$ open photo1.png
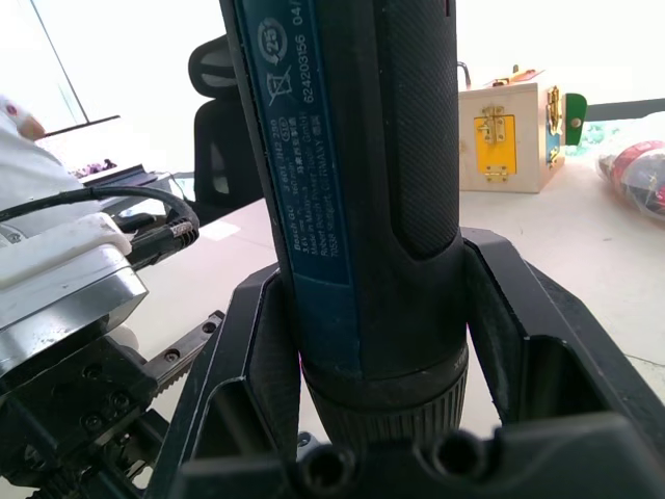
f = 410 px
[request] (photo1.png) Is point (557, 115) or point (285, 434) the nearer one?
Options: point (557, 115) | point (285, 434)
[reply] point (285, 434)
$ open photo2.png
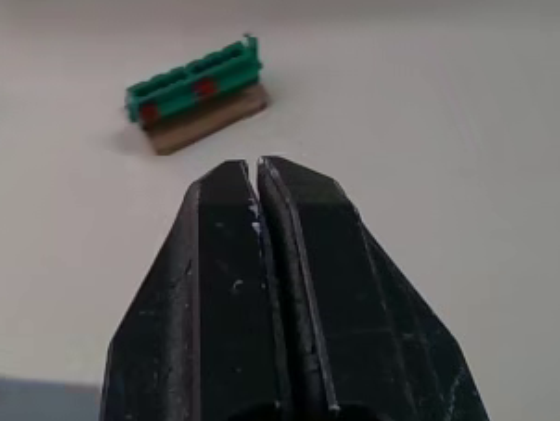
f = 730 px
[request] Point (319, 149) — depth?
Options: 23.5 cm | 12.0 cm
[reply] 23.5 cm
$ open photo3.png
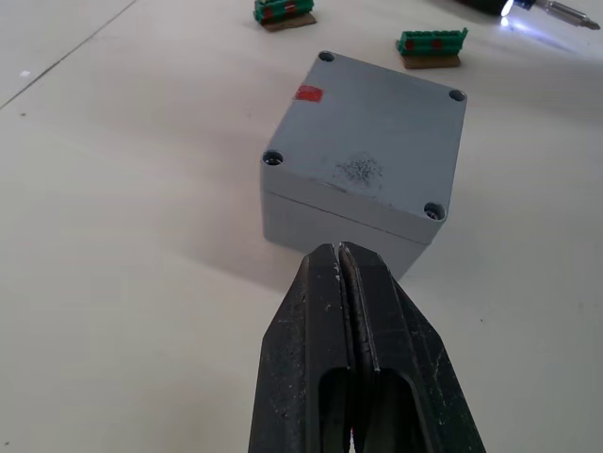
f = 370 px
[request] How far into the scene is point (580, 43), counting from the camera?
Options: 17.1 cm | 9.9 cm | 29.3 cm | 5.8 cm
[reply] 29.3 cm
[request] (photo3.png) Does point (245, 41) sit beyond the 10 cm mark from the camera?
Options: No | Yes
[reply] Yes
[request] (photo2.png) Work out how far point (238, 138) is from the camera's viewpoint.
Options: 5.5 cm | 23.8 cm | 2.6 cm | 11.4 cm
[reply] 23.8 cm
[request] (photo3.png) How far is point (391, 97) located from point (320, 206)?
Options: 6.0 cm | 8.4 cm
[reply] 6.0 cm
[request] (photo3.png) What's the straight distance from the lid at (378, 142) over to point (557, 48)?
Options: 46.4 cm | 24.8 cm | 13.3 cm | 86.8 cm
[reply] 24.8 cm
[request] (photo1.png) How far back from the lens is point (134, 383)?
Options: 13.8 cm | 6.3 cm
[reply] 13.8 cm
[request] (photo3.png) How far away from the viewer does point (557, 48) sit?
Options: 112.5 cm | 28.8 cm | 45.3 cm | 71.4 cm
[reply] 28.8 cm
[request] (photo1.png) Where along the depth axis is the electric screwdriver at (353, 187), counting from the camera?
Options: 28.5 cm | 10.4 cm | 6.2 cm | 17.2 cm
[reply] 6.2 cm
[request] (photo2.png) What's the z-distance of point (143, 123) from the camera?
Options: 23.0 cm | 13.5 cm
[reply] 23.0 cm
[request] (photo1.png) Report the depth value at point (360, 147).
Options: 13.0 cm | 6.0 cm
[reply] 6.0 cm
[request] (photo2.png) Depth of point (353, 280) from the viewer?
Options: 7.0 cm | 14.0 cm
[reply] 7.0 cm
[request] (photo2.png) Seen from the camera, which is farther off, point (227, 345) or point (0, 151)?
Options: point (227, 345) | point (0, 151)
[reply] point (0, 151)
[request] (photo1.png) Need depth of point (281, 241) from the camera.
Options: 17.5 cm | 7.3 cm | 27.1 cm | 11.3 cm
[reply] 7.3 cm
